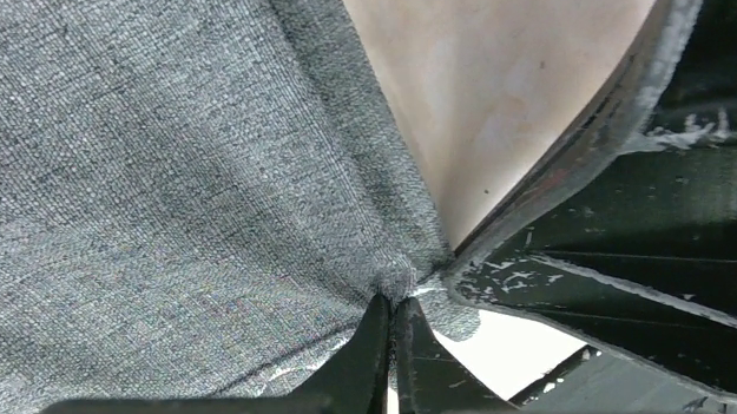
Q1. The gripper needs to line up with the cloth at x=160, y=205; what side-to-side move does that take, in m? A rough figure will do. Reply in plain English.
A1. The side offset from the fingertips to the cloth at x=160, y=205 works out to 0.06 metres left.

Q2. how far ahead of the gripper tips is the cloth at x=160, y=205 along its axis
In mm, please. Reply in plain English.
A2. Along the tool axis, the cloth at x=160, y=205 sits beyond the tool tip by 12 millimetres.

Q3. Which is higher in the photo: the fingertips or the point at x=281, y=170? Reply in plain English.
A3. The point at x=281, y=170 is higher in the photo.

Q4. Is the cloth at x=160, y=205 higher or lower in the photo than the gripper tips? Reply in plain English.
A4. The cloth at x=160, y=205 is higher in the photo.

